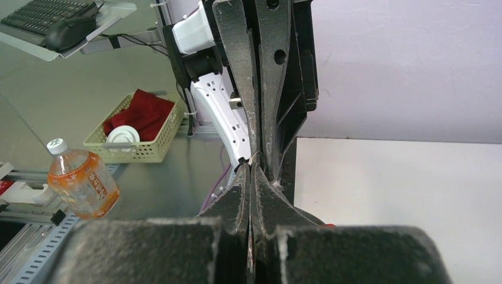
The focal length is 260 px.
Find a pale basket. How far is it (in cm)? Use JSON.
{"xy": [147, 152], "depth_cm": 69.3}
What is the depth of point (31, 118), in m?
1.062
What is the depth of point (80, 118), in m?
0.992
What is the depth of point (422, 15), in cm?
56.5
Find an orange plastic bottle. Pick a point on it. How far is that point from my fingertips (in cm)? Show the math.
Where the fingertips would meet: pixel (250, 171), depth ≈ 14.9 cm
Orange plastic bottle: pixel (80, 180), depth ≈ 51.6 cm
Forward = object depth − fingertip depth = 51.6 − 14.9 = 36.7 cm
Right of the fingertips ≈ -35.0 cm
Down from the fingertips ≈ 6.2 cm
Total distance = √(forward² + right² + down²) = √(36.7² + (-35.0)² + 6.2²) = 51.1 cm
